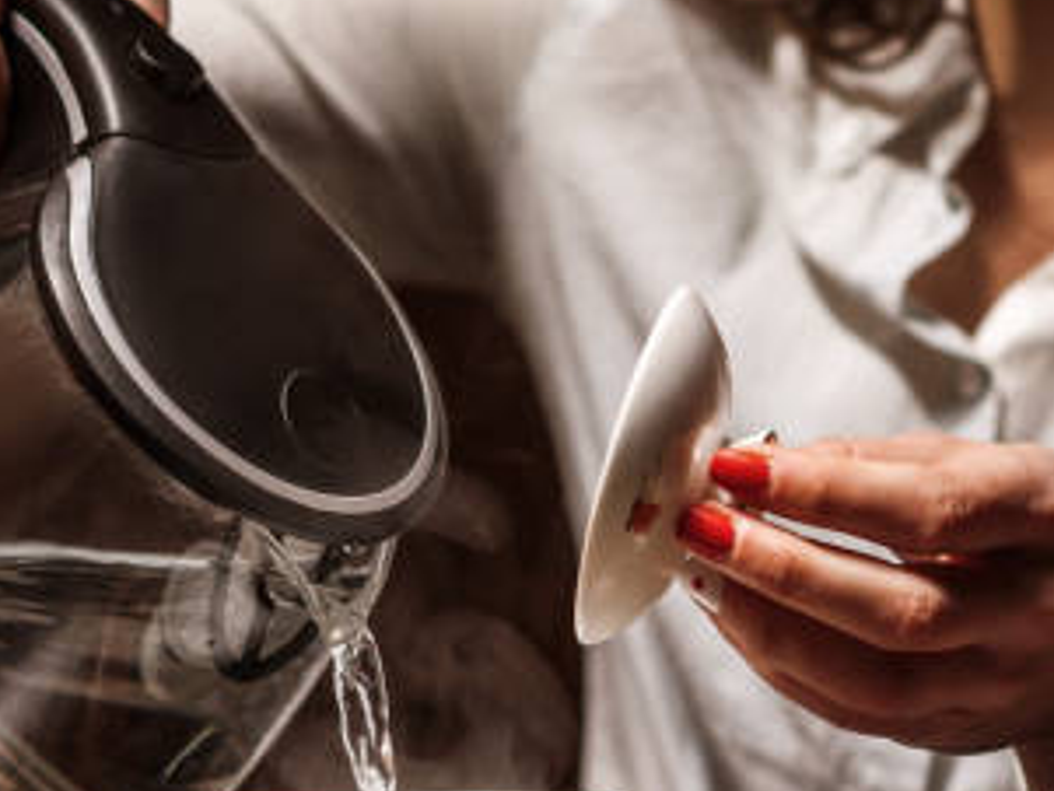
I'd like the distance from the camera to the kettle lid located at column 232, row 313. [cm]
=> about 73.3 centimeters
The spot at pixel column 397, row 484 and the spot at pixel column 912, row 694: which is further from the camera?
=> the spot at pixel column 912, row 694
How far does the kettle lid located at column 232, row 313 sit from the white gaiwan lid located at column 653, row 467 in cm?
=> about 11.1 centimeters
Depth estimate for the white gaiwan lid located at column 653, row 467, please. [cm]
=> about 76.8 centimeters
please estimate depth for the spot at pixel column 323, row 435
[cm]
=> about 72.8 centimeters
